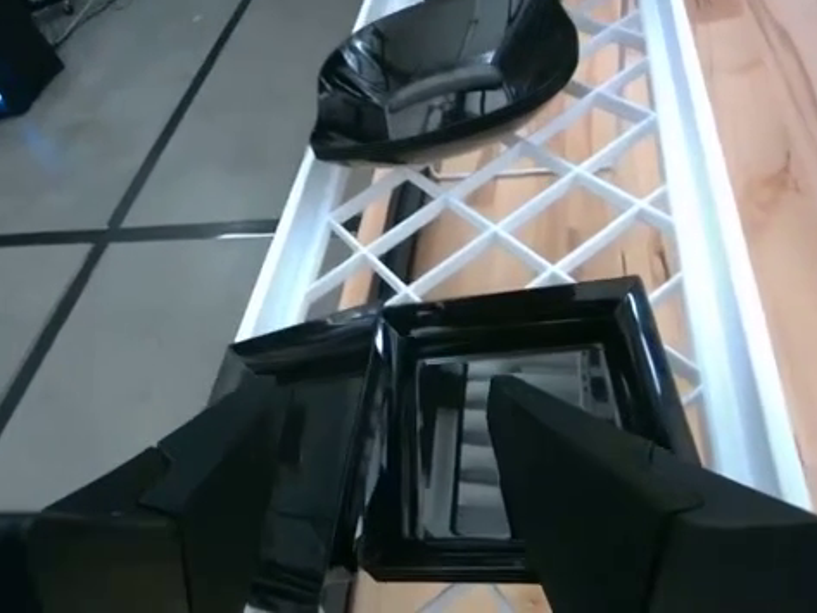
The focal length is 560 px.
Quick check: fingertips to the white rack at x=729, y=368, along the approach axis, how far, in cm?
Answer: 2.3
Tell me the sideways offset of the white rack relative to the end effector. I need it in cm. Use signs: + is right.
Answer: 8.4
